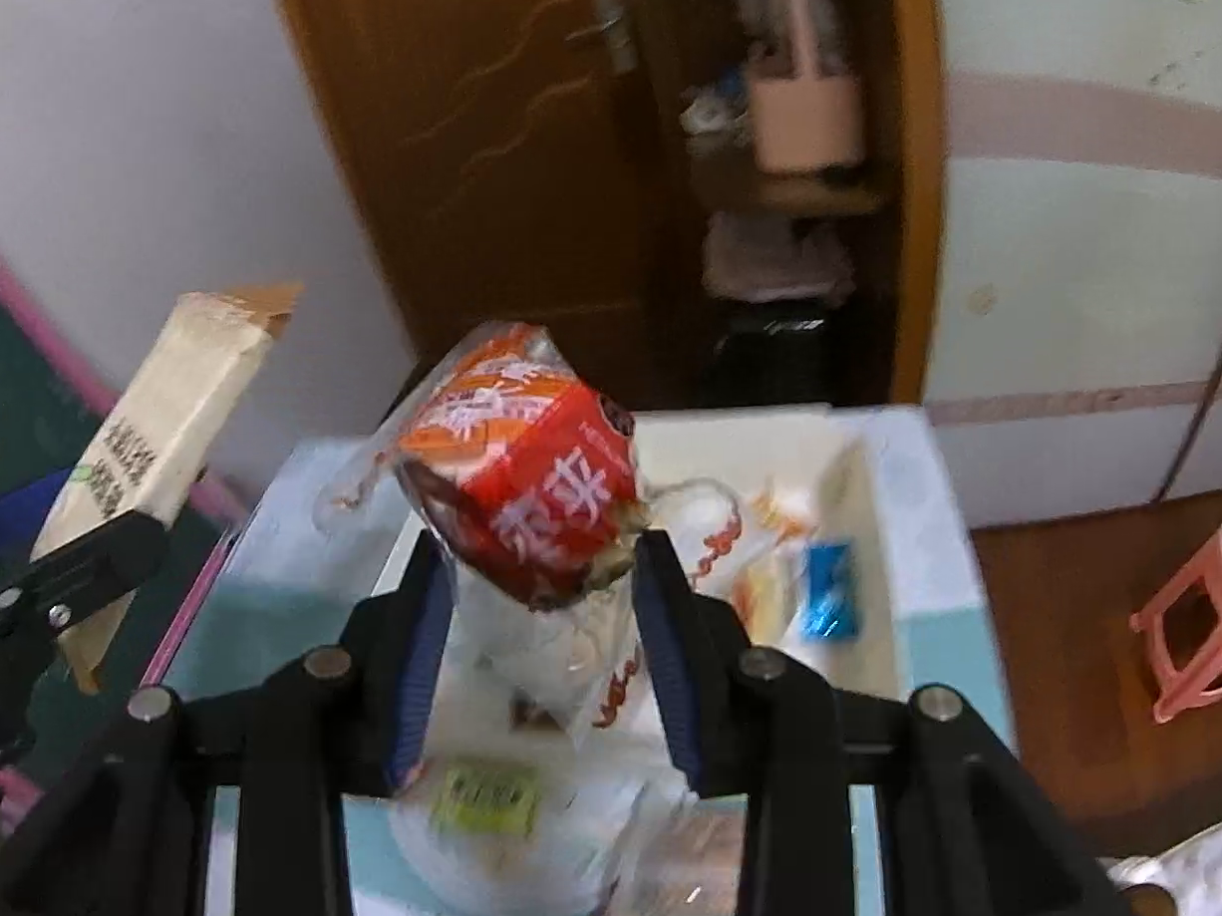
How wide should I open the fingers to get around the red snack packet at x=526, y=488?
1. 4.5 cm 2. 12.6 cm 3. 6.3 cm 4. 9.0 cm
1

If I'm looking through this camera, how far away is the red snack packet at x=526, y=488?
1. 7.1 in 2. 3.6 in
2

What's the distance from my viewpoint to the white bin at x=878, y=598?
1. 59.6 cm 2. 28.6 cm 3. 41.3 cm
2

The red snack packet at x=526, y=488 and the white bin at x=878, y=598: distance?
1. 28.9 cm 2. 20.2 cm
1

